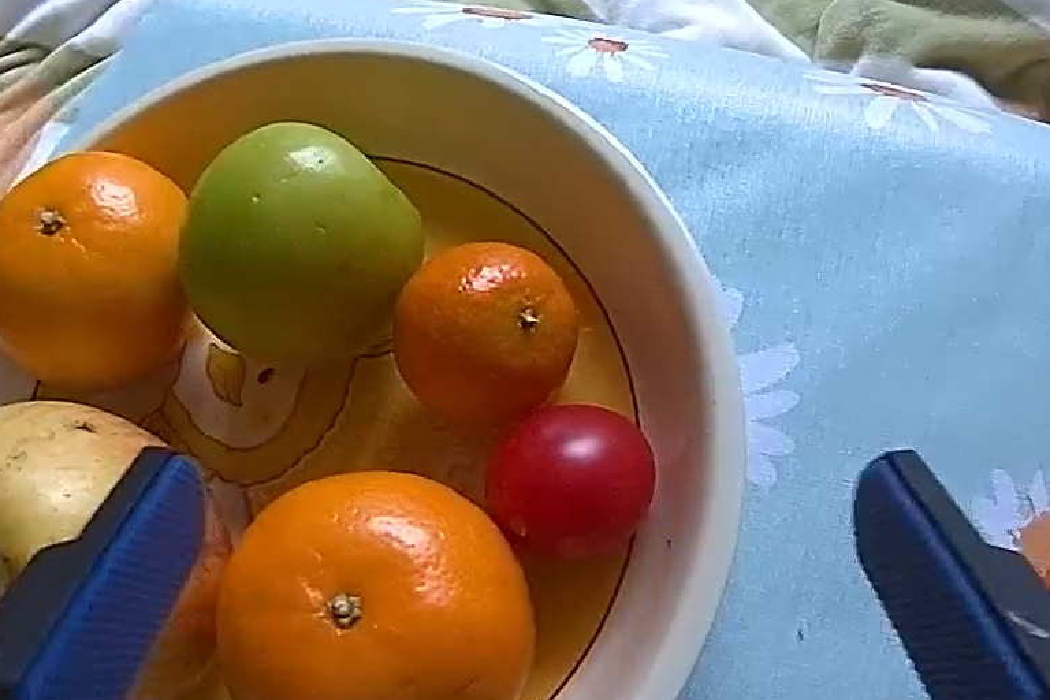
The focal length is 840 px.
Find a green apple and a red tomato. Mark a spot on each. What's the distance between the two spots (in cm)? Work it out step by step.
Green apple: at (302, 242), depth ≈ 16.0 cm
Red tomato: at (569, 481), depth ≈ 14.4 cm
Offset in the image plane ≈ 6.6 cm
Depth offset = 16.0 - 14.4 = 1.6 cm
Distance = √(offset in the image plane² + depth offset²) = √(6.6² + 1.6²) = 6.8 cm
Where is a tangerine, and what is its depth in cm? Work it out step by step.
Location: (487, 331)
Edge pixels: (410, 390), (558, 274)
Apparent span = √((558 - 410)² + (390 - 274)²) = 188 px
Physical span ≈ 3.7 cm
Distance = focal length · physical span / apparent span = 840 · 3.7 / 188 = 16.5 cm
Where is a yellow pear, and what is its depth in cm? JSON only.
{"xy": [15, 502], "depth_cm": 12.5}
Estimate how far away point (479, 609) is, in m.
0.127
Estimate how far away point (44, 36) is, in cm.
57.7
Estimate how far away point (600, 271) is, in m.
0.183
